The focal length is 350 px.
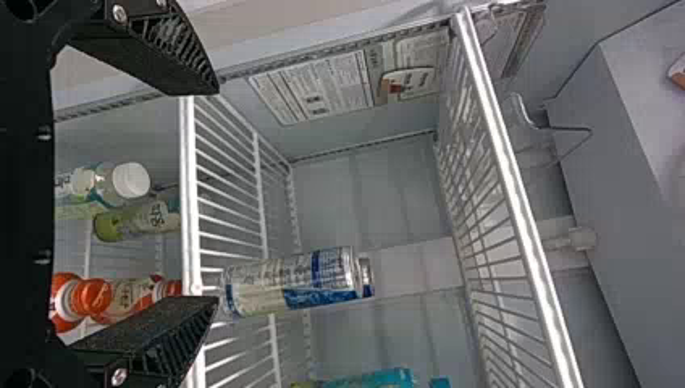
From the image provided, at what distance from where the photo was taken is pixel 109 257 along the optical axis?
0.560 metres

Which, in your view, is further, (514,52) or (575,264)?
(575,264)

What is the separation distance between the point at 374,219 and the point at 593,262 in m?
0.353

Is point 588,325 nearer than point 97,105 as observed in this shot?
No

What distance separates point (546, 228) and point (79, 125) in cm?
69.9

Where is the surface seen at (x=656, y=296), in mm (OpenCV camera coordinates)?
(373, 126, 421)

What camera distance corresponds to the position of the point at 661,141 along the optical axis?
0.393m

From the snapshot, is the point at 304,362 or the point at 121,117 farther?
the point at 304,362

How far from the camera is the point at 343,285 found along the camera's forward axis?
32.4 centimetres

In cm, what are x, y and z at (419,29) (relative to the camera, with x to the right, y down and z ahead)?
(7.6, -17.5, 37.5)

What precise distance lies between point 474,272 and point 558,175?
24.1 cm

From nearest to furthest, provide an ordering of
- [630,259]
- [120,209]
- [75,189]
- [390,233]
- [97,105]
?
[75,189] → [97,105] → [630,259] → [120,209] → [390,233]

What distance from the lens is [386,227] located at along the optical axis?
2.092 ft

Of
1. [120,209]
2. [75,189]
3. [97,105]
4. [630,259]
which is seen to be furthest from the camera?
[120,209]

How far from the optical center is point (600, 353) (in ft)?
1.722

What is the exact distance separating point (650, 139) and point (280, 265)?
435mm

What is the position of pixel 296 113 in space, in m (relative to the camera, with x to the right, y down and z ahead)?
(-0.075, -0.114, 0.509)

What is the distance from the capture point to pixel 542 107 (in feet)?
1.984

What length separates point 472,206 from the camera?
443 mm

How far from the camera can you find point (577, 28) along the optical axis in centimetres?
41.2

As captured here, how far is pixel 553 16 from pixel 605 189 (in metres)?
0.249

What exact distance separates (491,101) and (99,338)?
303 mm

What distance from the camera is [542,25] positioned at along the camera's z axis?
0.387 meters
